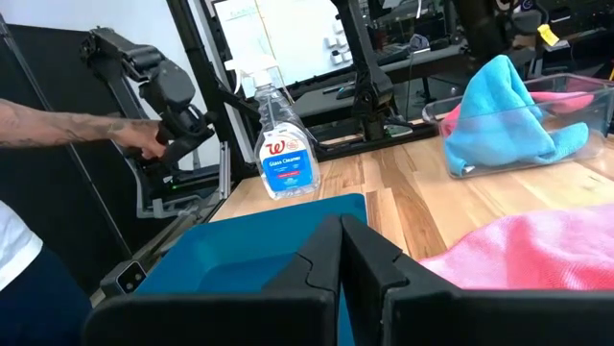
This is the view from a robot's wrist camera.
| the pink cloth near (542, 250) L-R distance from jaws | Right by 20.2 centimeters |
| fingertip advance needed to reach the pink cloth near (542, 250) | 14.7 centimeters |
